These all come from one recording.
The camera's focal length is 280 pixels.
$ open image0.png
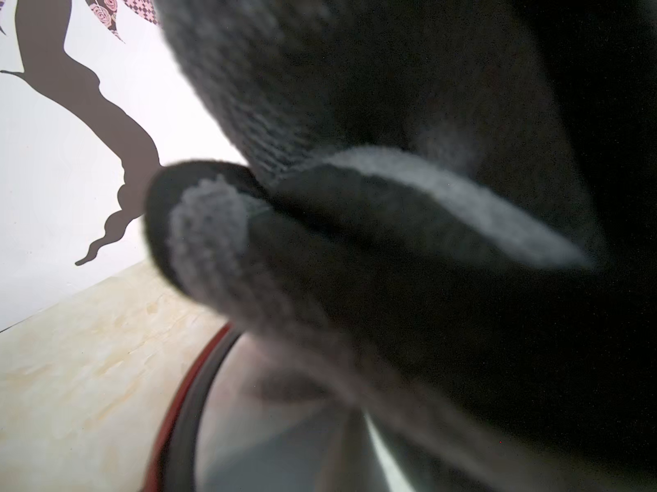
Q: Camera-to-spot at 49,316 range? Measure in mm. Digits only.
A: 385
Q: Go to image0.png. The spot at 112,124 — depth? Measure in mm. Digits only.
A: 406
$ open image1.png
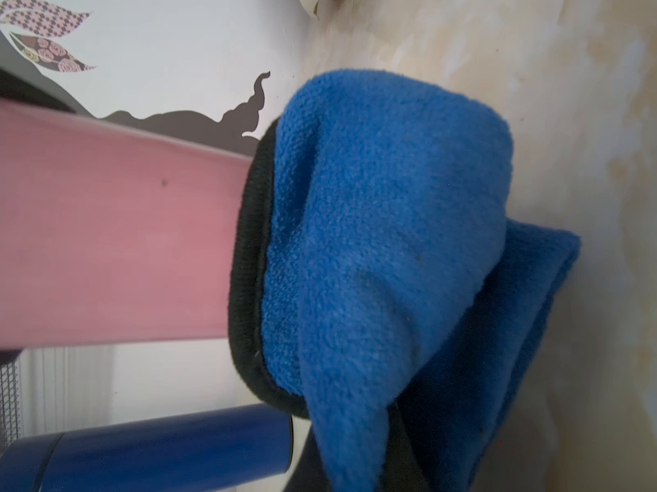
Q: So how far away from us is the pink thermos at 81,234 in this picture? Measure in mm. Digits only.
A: 79
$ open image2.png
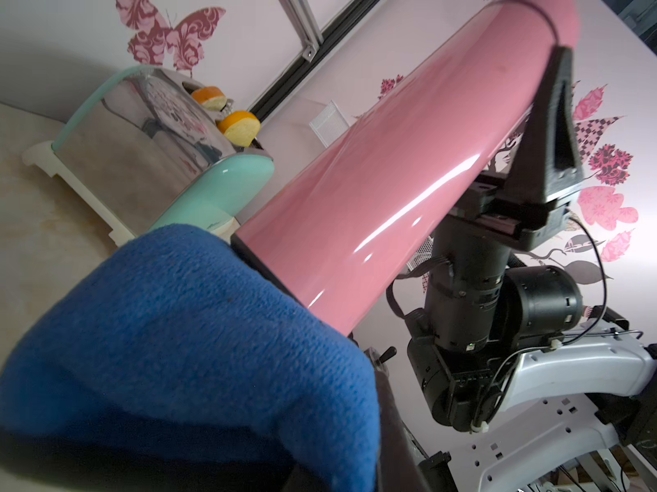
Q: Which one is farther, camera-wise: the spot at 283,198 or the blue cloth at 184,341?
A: spot at 283,198
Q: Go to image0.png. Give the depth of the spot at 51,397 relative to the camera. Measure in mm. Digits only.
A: 301
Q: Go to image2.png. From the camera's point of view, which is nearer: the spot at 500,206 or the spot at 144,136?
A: spot at 500,206
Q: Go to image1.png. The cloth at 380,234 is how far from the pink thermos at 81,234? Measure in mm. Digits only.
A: 79
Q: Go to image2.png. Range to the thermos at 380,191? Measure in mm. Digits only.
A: 102
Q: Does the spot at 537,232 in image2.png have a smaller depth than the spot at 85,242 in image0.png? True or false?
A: true
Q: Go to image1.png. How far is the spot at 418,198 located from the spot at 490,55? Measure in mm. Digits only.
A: 99
